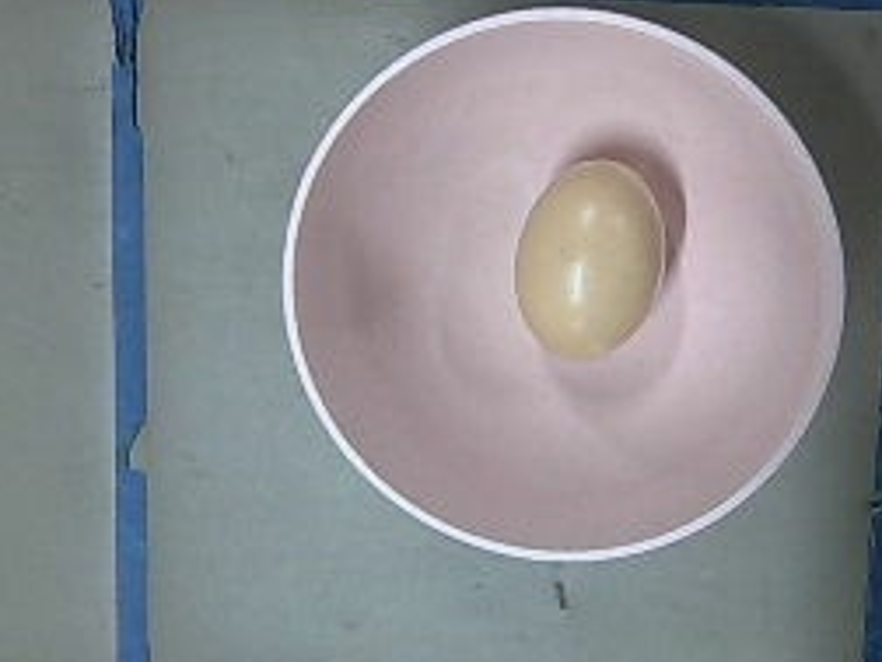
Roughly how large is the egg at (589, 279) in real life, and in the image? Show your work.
Physical size ~ 5.6 cm
Opposite edges: (589, 162), (589, 355)
Size in the image = 355 - 162 = 193 px
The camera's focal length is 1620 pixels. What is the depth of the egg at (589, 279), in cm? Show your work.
Distance from the camera = focal length * physical size / size in the image = 1620 * 5.6 / 193 = 47.0 cm
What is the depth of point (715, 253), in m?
0.484
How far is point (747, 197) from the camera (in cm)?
46.9
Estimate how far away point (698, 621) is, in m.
0.517
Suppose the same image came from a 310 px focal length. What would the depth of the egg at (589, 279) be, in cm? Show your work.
Distance from the camera = focal length * physical size / size in the image = 310 * 5.6 / 193 = 9.0 cm
